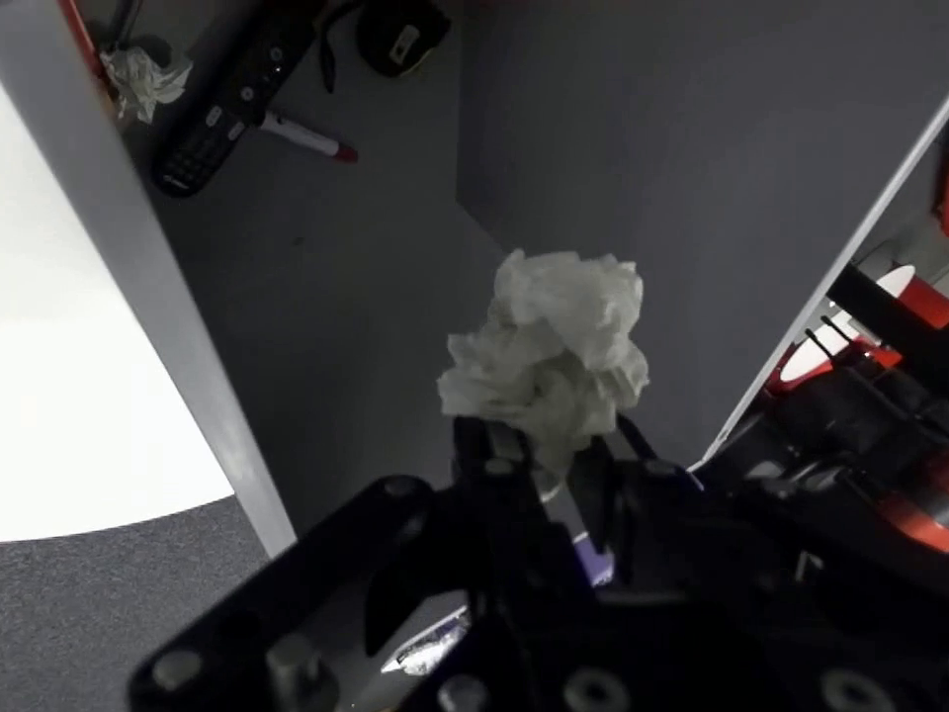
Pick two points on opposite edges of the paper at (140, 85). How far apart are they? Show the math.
Physical size: about 4.8 cm
Edges: (135, 114), (147, 55)
Size in the image = sqrt((147 - 135)^2 + (114 - 55)^2) = 60 px
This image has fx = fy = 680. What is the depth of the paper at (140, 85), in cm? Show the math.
Depth = focal length * physical size / size in the image = 680 * 4.8 / 60 = 54.4 cm
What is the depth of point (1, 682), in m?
2.655
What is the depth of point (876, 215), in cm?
39.0
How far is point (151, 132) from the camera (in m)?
0.583
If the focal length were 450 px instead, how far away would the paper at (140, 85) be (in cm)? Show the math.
Depth = focal length * physical size / size in the image = 450 * 4.8 / 60 = 36.0 cm
